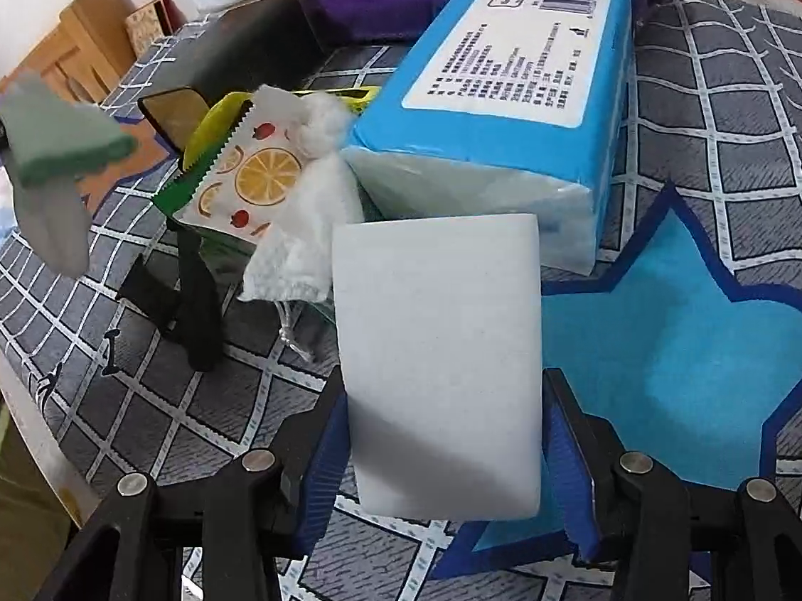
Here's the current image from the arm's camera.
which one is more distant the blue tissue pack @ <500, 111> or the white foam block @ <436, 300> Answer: The blue tissue pack
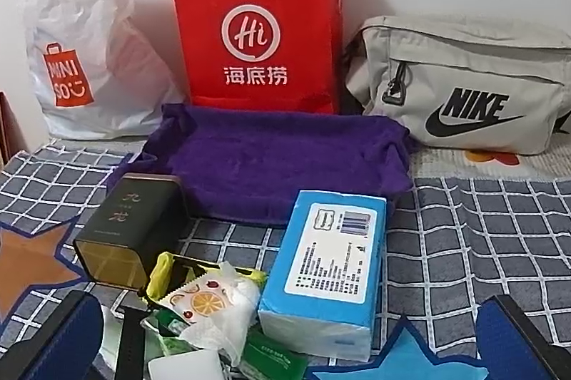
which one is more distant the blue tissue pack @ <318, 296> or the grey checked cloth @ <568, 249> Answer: The grey checked cloth
